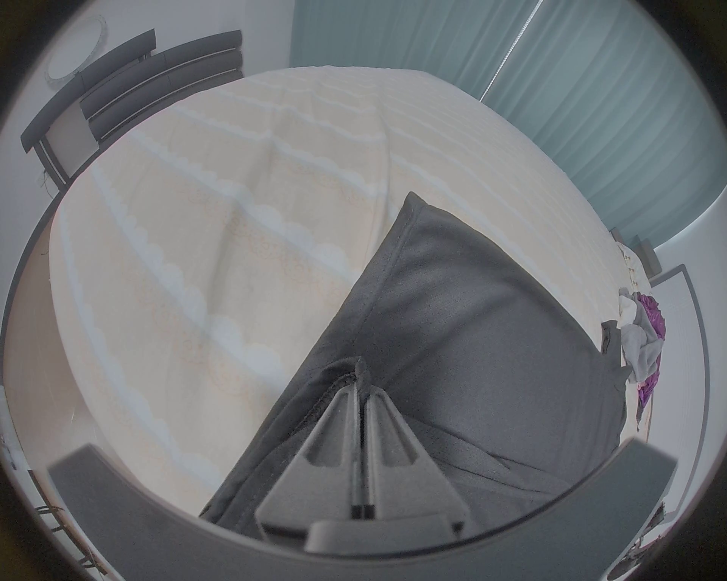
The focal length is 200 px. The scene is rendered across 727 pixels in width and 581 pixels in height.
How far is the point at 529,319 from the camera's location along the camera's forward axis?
15.5 cm

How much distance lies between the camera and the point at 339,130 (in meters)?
0.19

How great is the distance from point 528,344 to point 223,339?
23.8cm

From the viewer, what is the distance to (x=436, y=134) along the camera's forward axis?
0.813 feet

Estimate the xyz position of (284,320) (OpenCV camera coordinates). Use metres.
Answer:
(-0.046, 0.018, 0.109)

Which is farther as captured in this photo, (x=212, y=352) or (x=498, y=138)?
(x=498, y=138)

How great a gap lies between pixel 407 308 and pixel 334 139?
0.20 m

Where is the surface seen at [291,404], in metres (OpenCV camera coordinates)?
(-0.037, 0.059, 0.089)

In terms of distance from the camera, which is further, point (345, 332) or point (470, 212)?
point (470, 212)

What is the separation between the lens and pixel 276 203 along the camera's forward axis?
13.5 centimetres

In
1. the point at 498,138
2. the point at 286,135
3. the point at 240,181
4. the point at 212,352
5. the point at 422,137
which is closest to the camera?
the point at 212,352

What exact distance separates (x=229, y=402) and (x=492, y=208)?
1.007ft

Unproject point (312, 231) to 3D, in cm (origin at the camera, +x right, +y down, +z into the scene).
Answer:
(-3.6, -4.2, 13.3)

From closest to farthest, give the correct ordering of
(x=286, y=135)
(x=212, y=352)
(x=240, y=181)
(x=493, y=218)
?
1. (x=212, y=352)
2. (x=240, y=181)
3. (x=286, y=135)
4. (x=493, y=218)

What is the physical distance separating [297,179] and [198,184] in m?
0.09

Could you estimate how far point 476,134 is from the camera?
1.035ft

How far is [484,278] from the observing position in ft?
0.51

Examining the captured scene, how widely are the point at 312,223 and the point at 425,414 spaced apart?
149 millimetres

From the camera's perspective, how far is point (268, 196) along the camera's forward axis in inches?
5.32

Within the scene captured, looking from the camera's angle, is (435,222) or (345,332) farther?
(435,222)

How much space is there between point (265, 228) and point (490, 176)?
1.042ft

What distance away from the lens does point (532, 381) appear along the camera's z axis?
13.2cm

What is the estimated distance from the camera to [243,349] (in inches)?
3.85
